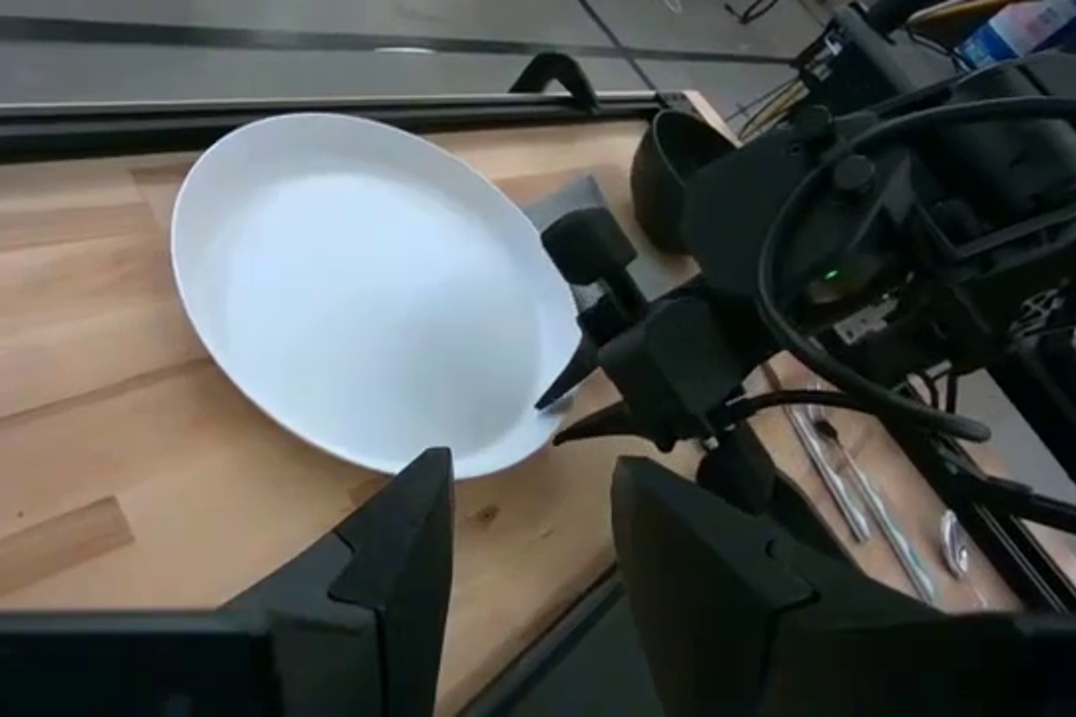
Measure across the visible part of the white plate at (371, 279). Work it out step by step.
True size ~ 25.7 cm
Edges: (189, 171), (561, 419)
Size in the image = sqrt((561 - 189)**2 + (419 - 171)**2) = 447 px
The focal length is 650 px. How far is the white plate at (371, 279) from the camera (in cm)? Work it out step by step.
Depth = focal length * true size / size in the image = 650 * 25.7 / 447 = 37.4 cm
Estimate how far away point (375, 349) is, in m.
0.388
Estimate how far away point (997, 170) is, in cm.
25.4
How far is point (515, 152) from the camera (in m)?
0.573
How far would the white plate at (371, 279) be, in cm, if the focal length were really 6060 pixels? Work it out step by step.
Depth = focal length * true size / size in the image = 6060 * 25.7 / 447 = 348.4 cm
